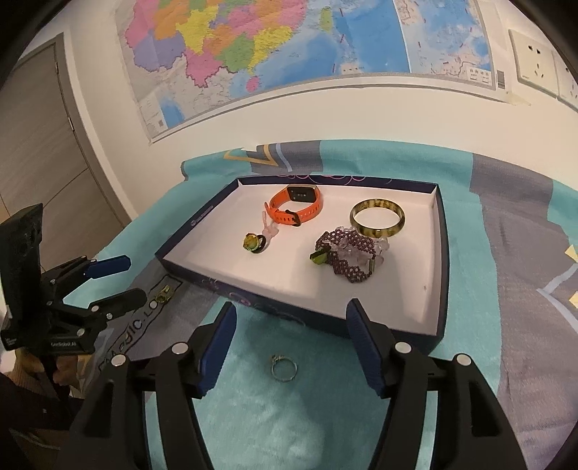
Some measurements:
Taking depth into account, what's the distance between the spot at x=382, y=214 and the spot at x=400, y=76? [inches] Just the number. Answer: 8.5
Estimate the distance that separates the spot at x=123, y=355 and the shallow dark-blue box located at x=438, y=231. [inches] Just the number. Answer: 9.7
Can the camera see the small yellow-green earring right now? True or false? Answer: true
